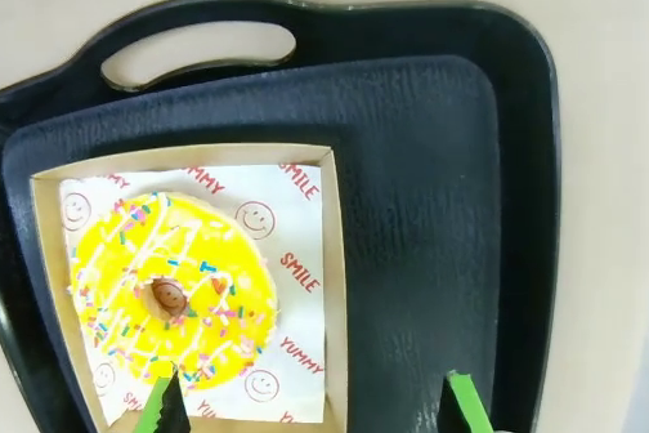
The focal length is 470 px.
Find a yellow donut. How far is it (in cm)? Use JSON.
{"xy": [166, 244], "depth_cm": 18.5}
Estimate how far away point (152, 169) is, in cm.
18.6
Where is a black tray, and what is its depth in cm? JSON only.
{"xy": [478, 34], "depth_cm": 16.4}
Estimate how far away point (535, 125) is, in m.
0.17
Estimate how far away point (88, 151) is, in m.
0.21
